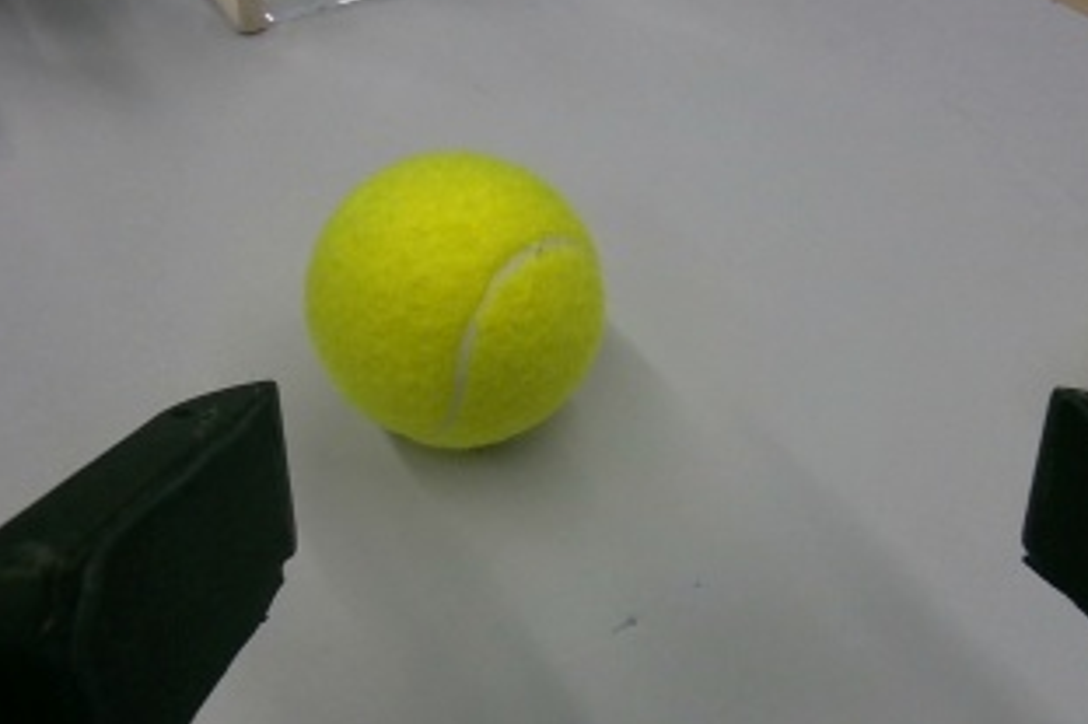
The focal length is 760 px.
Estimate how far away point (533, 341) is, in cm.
15.1
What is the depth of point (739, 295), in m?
0.233
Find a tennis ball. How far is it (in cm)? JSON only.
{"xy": [453, 274], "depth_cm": 14.4}
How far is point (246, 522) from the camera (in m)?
0.077
